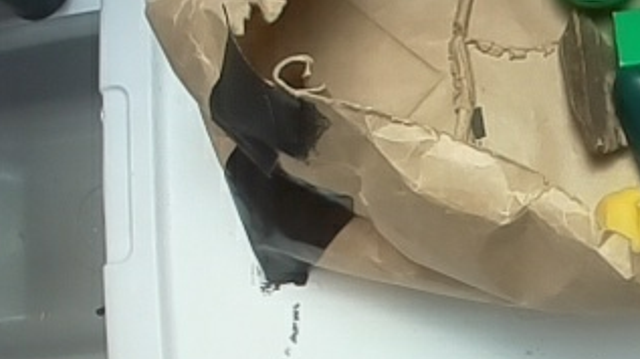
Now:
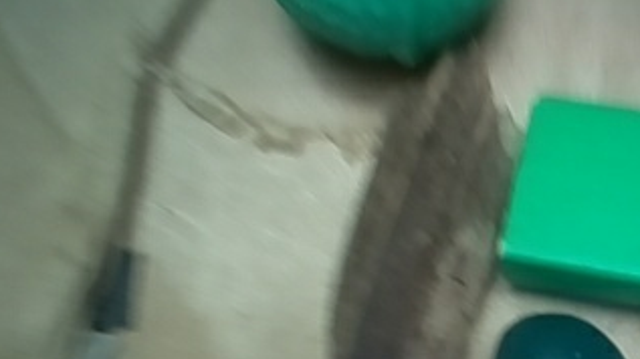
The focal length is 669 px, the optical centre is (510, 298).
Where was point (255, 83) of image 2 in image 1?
[504, 35]
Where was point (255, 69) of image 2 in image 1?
[502, 30]
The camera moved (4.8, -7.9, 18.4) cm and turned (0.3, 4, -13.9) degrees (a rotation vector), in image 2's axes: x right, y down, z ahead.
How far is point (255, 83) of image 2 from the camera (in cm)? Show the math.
Match in image 1: (504, 35)
Lens distortion: small
Without the rotation = (504, 35) rotated by (-0.3, -4, 13.9) degrees = (521, 40)
Parallax in x = 521 - 255 = 266 px
Pixels from centre = 521 - 510 = 11 px
Depth = (focal length * move right - pixels from centre * move ahead) / parallax = (669 * 4.8 - 11 * 18.4) / 266 = (3211.2 - 202.4) / 266 = 3008.8 / 266 = 11.3 cm
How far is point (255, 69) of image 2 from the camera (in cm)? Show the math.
Match in image 1: (502, 30)
Lens distortion: small
Without the rotation = (502, 30) rotated by (-0.3, -4, 13.9) degrees = (520, 34)
Parallax in x = 520 - 255 = 265 px
Pixels from centre = 520 - 510 = 10 px
Depth = (focal length * move right - pixels from centre * move ahead) / parallax = (669 * 4.8 - 10 * 18.4) / 265 = (3211.2 - 184) / 265 = 3027.2 / 265 = 11.4 cm
